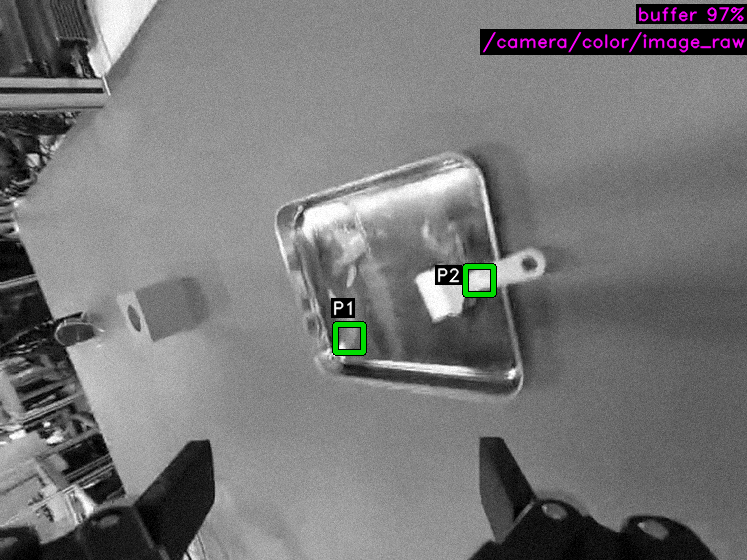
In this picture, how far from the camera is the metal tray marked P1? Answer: Around 20.3 inches
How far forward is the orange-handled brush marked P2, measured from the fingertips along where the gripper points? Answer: Around 8.0 inches
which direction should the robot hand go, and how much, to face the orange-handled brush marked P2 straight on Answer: 3.5 inches to the right, then 1.3 inches up
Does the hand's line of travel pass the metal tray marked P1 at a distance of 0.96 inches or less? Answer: Nope
